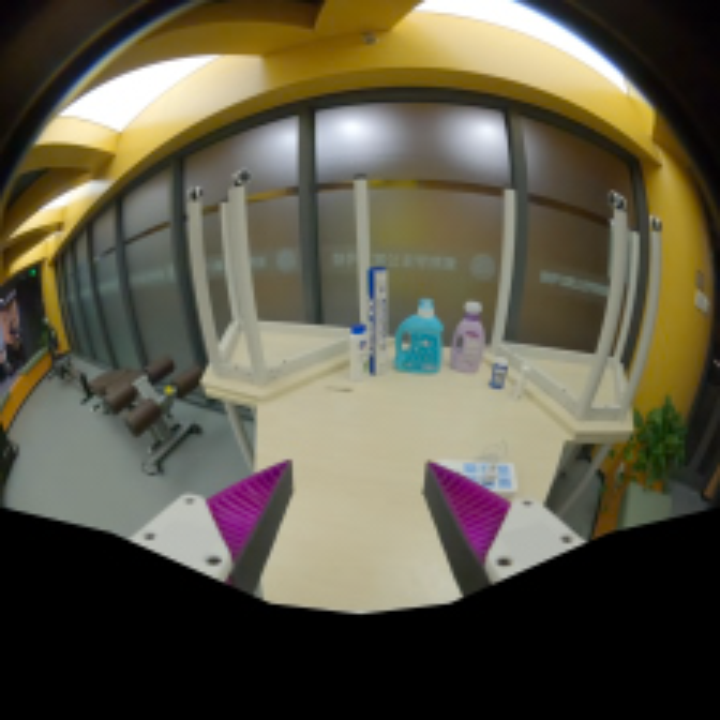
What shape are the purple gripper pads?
Triangular
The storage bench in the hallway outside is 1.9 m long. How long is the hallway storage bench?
1.9 m
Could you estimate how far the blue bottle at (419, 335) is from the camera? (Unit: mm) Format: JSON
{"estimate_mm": 1012}
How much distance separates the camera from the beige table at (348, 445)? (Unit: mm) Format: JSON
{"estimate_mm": 729}
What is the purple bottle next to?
The purple bottle is next to a larger turquoise bottle.
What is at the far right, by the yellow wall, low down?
A green leafy plant
